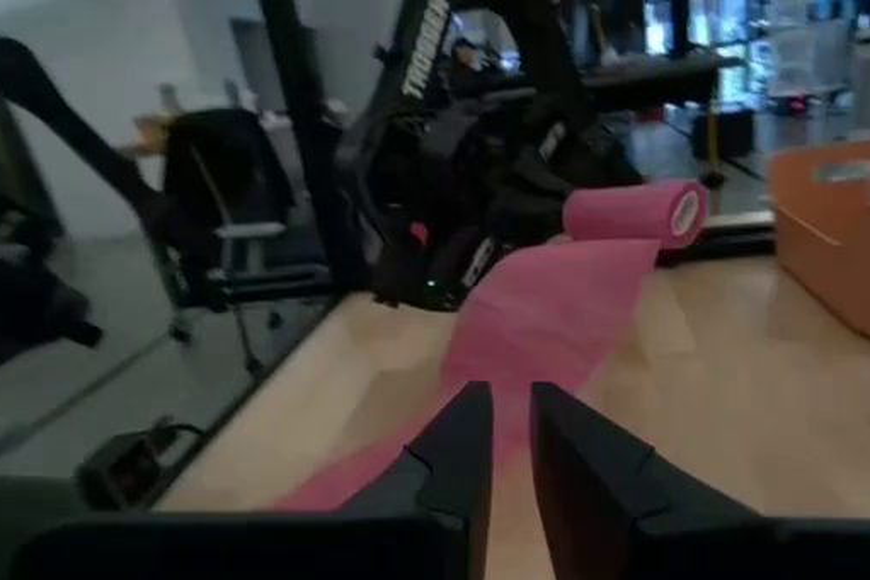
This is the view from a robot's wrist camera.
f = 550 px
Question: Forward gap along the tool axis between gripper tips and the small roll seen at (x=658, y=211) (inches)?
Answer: Around 9.3 inches forward.

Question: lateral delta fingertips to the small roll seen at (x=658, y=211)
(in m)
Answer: 0.110 metres right.

